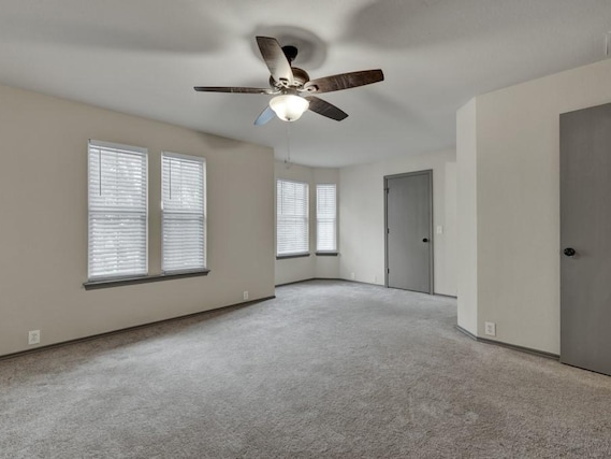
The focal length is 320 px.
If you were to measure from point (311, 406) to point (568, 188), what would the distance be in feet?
9.01

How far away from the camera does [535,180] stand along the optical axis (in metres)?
2.98

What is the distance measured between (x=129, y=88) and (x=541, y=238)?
13.4ft

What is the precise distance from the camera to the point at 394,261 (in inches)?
243

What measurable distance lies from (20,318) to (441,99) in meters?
4.67

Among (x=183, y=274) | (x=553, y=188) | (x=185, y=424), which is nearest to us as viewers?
(x=185, y=424)

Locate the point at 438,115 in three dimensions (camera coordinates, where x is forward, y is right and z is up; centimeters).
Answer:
(381, 158, 135)

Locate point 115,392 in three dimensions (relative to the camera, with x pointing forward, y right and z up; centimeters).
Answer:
(231, -139, -119)

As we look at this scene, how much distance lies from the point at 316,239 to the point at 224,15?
5.48 m

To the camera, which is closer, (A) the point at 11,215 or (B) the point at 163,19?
(B) the point at 163,19

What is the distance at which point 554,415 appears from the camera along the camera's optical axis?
6.69 ft

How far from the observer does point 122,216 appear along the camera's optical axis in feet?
12.0

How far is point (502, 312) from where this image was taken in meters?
3.18

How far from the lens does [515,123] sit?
3.07 meters

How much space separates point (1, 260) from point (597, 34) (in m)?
5.12

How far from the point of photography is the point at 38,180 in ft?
10.2

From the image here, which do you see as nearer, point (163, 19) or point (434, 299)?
point (163, 19)

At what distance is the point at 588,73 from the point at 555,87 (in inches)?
8.8

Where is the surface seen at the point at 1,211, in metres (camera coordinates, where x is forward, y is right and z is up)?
(2.90, -2.78, 0.17)

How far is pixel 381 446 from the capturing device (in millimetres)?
1756

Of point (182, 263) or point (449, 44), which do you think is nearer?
point (449, 44)

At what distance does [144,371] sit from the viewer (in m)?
2.66

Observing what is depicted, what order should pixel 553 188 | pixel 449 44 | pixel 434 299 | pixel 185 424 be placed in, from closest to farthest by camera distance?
pixel 185 424 < pixel 449 44 < pixel 553 188 < pixel 434 299
